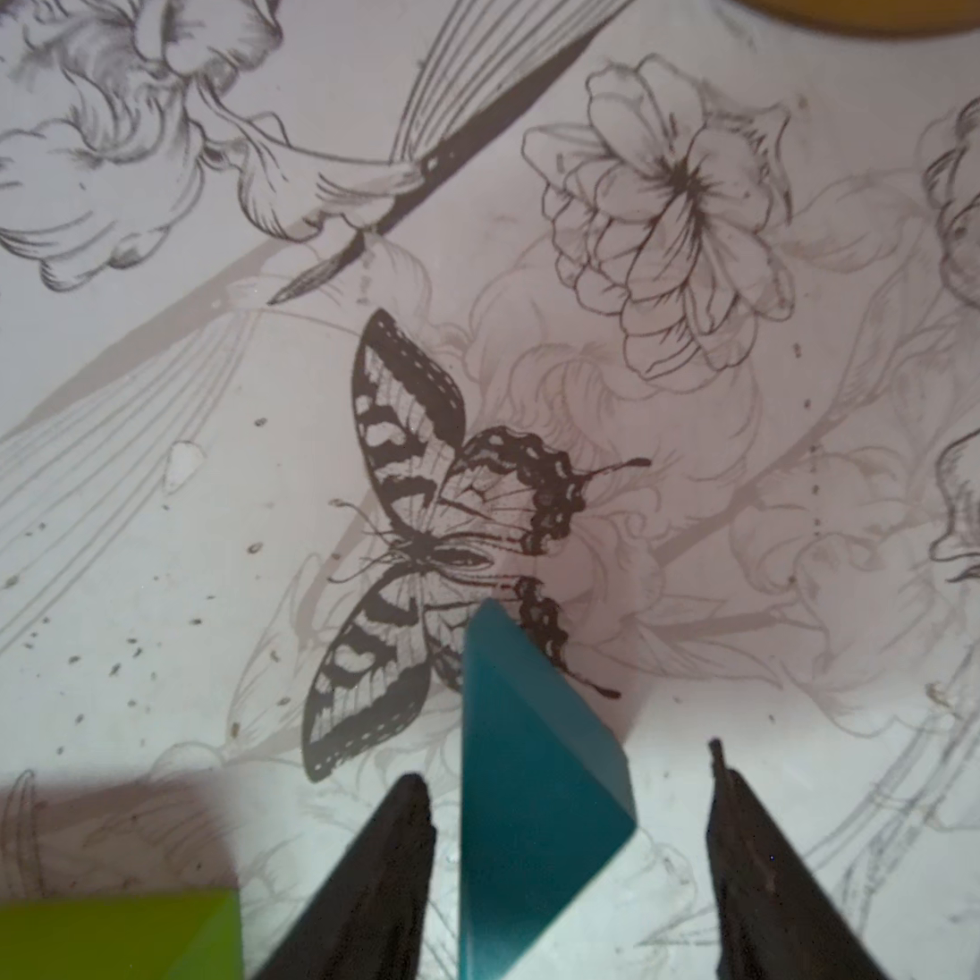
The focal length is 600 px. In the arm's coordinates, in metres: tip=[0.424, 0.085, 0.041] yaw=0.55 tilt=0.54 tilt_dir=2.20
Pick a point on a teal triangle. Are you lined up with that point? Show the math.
Teal triangle: at (550, 809)
Where the gripper would land: (572, 809)
Offset right in the picture ≈ -0.003 m
Offset up in the picture ≈ 0.001 m
Picture right, in the arm's axes = (cos(yaw), sin(yaw)) = (cos(0.55), sin(0.55)) = (0.853, 0.523)
Picture up, in the arm's axes = (-sin(yaw), cos(yaw)) = (-0.523, 0.853)
Move = offset right * picture right + offset up * picture up = -0.003 * (0.853, 0.523) + 0.001 * (-0.523, 0.853) = (-0.003, -0.001) m
Goal = tip + move = (0.424, 0.085) + (-0.003, -0.001) = (0.421, 0.084) m
Length of the move = sqrt((-0.003)^2 + (-0.001)^2) = 0.003 m
Lined up (within 0.02 m)? 0.003 < 0.02, so yes
